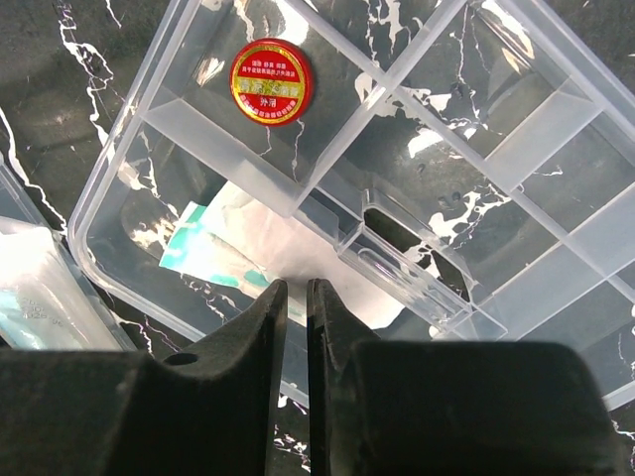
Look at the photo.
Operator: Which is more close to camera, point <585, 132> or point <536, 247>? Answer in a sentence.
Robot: The nearer to the camera, of point <585, 132> and point <536, 247>, is point <585, 132>.
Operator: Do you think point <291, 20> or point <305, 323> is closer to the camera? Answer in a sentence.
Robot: Of point <291, 20> and point <305, 323>, the lower depth value goes to point <291, 20>.
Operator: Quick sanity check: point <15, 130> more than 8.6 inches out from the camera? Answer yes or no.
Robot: no
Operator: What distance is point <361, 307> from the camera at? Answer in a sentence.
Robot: The photo places point <361, 307> at a depth of 6.2 inches.
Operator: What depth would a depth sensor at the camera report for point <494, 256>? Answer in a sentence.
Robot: The distance from the camera to point <494, 256> is 6.0 inches.
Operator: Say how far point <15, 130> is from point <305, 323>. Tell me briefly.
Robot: Straight-line distance, point <15, 130> to point <305, 323>: 5.3 inches.
